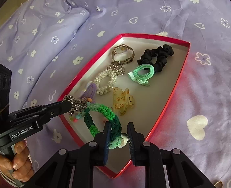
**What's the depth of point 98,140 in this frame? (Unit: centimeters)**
Approximately 8.5 cm.

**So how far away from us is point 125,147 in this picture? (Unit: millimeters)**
Approximately 134 mm.

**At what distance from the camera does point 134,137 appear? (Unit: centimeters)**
Approximately 8.9 cm.

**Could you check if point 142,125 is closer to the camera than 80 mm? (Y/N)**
N.

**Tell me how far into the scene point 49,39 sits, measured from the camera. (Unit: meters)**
Approximately 0.400 m.

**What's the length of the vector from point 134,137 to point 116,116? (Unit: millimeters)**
Approximately 42 mm.

